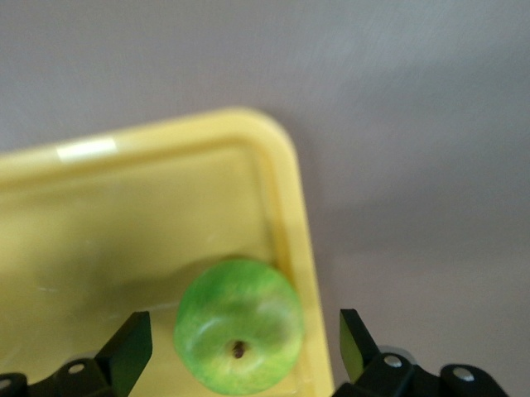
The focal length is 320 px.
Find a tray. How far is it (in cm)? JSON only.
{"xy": [114, 218], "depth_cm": 22.2}
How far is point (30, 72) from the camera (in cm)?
20.6
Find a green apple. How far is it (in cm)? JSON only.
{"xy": [238, 335], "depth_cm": 18.1}
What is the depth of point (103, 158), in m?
0.197
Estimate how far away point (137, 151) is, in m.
0.196
